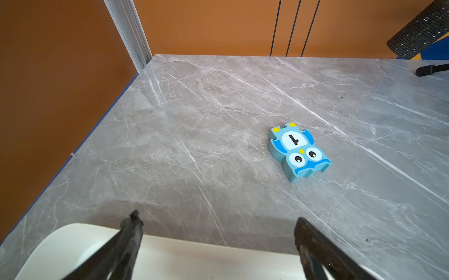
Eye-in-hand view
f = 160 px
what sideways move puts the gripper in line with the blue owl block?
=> 9.0 cm to the right.
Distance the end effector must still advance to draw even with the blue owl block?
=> 10.6 cm.
